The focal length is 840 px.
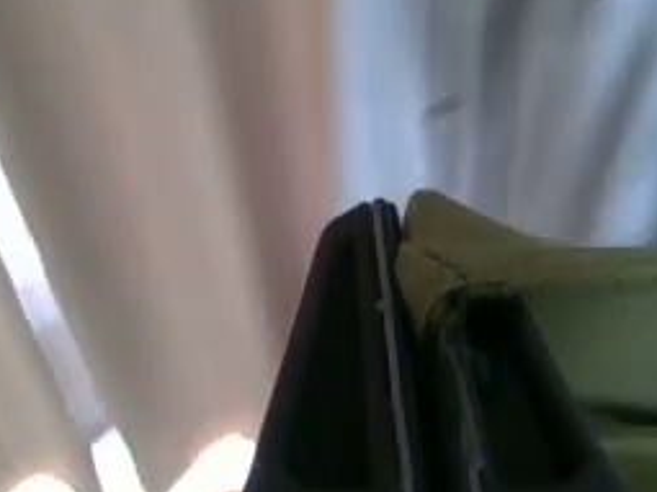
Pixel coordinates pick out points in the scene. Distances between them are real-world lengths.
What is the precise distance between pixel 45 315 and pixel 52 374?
0.082 m

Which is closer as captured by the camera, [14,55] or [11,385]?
[14,55]

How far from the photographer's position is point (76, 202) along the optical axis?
2.225 ft

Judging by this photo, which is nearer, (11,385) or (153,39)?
(153,39)

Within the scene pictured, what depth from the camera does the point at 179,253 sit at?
28.94 inches

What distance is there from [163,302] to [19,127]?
22.1 centimetres

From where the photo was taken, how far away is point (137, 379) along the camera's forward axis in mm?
842

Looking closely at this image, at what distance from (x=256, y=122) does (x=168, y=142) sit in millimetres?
69

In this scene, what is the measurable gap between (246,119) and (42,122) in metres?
0.150

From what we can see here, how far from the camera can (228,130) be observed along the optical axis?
0.655 meters

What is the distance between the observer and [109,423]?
880 mm

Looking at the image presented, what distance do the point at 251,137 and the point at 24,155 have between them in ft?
0.561

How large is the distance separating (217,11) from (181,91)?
2.68 inches

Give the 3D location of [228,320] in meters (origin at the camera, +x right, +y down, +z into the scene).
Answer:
(-0.096, 0.071, 0.805)

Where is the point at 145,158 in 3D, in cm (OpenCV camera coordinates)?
(-14.2, -6.9, 65.9)

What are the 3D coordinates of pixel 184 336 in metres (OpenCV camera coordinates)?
(-0.139, 0.086, 0.811)

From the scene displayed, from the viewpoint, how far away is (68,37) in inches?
22.88

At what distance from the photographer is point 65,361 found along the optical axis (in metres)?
0.798

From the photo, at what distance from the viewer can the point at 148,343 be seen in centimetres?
81.0

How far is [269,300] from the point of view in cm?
79.7
